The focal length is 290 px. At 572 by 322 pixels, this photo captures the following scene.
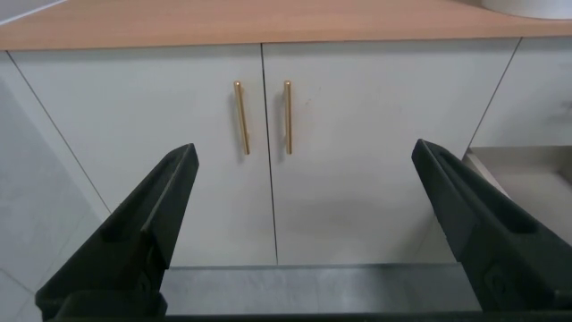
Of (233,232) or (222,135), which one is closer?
(222,135)

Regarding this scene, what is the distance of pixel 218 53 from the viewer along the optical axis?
1.446ft

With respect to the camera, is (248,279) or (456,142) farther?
(248,279)

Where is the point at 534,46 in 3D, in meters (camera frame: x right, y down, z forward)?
(0.383, -0.181, 0.437)

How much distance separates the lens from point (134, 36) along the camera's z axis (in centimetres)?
41.9

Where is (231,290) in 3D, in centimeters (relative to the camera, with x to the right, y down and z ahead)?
(-16.2, 38.4, 89.1)

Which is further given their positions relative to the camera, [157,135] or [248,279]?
[248,279]

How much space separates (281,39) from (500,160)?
1.968 feet

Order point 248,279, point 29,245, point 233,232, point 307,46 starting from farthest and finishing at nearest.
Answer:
point 248,279, point 233,232, point 29,245, point 307,46

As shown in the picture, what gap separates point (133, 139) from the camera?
0.551m

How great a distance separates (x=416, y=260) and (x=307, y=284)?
0.328m

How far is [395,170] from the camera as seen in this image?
0.603 m

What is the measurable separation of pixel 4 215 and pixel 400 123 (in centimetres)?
69.4

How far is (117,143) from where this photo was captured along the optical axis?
55.7cm

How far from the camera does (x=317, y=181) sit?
2.036 ft

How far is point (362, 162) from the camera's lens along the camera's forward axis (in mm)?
588

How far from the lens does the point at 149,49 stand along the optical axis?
439mm

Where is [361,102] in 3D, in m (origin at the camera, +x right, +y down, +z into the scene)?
(0.132, -0.108, 0.498)

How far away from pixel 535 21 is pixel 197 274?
1.000m

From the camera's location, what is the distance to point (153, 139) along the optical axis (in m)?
0.549

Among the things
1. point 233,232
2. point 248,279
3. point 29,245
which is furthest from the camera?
point 248,279

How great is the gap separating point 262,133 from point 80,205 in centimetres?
45.1

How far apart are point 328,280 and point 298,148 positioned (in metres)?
0.530
